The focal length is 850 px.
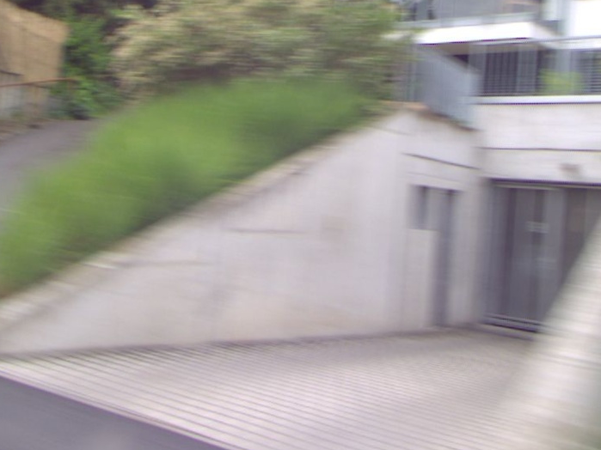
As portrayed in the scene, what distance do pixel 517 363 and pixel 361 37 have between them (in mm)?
4495

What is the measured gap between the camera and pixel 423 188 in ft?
40.8

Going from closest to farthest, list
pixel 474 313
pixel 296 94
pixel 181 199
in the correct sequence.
1. pixel 181 199
2. pixel 296 94
3. pixel 474 313

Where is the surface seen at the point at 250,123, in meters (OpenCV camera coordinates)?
(-0.57, -1.11, 9.55)

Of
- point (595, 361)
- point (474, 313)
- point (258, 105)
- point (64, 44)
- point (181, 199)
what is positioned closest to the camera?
point (595, 361)

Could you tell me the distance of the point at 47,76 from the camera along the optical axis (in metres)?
19.1

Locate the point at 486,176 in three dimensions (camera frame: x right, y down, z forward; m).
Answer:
(3.03, -0.78, 13.97)

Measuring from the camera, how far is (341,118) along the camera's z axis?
10.2 m

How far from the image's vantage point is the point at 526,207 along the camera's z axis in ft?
45.2

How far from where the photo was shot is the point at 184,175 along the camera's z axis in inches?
299

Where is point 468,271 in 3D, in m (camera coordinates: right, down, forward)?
(2.74, 0.73, 14.01)

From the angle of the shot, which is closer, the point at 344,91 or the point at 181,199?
the point at 181,199

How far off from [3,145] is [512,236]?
868cm

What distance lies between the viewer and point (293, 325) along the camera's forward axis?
29.8ft

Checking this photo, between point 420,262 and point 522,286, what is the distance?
2492mm

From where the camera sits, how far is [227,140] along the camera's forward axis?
8.87 meters

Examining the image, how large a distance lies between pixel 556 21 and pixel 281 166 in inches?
465

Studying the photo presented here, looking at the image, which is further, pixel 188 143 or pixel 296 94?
pixel 296 94

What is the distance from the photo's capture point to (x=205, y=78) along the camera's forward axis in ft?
40.5

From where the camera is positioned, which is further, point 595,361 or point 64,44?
point 64,44

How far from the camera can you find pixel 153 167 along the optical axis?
7.45 m

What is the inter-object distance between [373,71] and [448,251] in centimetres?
367

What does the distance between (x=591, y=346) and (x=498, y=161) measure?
9.06m
